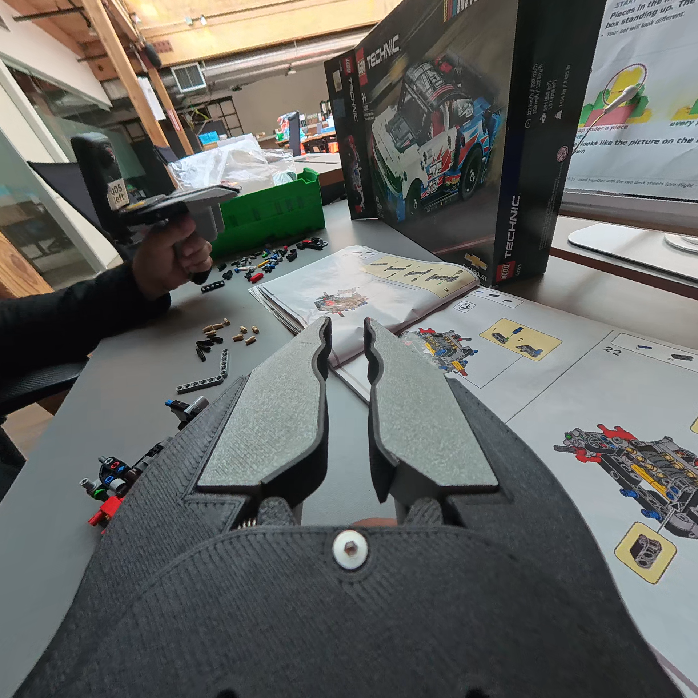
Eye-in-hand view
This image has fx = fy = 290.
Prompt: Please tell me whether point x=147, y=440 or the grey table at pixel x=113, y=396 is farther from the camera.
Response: the grey table at pixel x=113, y=396

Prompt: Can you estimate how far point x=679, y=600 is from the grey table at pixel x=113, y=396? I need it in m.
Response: about 0.426 metres

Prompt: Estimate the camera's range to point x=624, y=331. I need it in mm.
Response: about 229 millimetres

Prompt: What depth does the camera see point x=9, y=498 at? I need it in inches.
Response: about 9.0 inches

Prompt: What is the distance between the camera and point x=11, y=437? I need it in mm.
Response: about 1452 millimetres

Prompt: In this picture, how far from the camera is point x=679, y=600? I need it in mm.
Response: about 115 millimetres

